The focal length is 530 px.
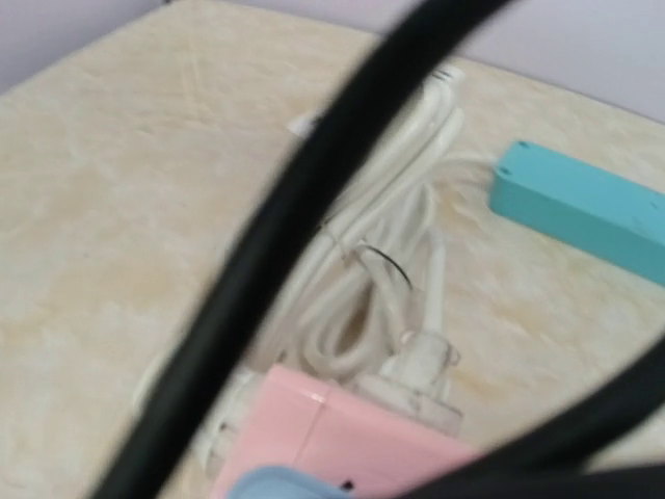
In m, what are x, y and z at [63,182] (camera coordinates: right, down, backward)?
(-0.202, -0.052, -0.379)

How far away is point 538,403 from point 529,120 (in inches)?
10.22

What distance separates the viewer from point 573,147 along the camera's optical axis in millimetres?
394

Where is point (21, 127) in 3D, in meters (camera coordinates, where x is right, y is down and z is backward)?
(-0.280, -0.112, -0.438)

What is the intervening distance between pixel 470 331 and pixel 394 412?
0.534 ft

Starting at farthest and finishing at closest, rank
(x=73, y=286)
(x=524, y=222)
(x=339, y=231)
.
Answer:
(x=524, y=222) → (x=73, y=286) → (x=339, y=231)

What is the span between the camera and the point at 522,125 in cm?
41.3

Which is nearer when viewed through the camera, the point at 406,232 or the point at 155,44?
the point at 406,232

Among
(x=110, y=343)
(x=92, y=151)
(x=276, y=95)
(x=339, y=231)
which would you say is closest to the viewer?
(x=339, y=231)

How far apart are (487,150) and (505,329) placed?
16.3 cm

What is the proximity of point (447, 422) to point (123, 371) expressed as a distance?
196 millimetres

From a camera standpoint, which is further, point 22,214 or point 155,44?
point 155,44

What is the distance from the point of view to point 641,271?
0.298m

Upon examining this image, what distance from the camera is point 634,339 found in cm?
27.1

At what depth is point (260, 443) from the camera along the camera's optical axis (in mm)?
122

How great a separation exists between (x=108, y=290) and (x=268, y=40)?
337mm

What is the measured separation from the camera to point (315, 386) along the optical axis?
0.125 meters

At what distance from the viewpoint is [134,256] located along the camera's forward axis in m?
0.324

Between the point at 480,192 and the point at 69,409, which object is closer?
the point at 69,409

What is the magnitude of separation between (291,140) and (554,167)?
19.3cm

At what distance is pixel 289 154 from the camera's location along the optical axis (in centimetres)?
39.1

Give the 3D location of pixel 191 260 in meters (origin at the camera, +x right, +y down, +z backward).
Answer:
(-0.083, 0.006, -0.320)

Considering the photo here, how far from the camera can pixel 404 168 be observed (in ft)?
0.658
